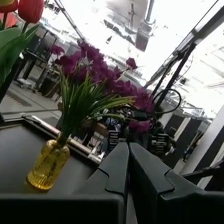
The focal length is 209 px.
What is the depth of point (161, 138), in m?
0.623
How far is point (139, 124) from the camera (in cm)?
61.5
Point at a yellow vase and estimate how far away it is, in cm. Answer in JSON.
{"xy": [49, 164], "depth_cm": 44.7}
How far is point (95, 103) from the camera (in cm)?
42.8
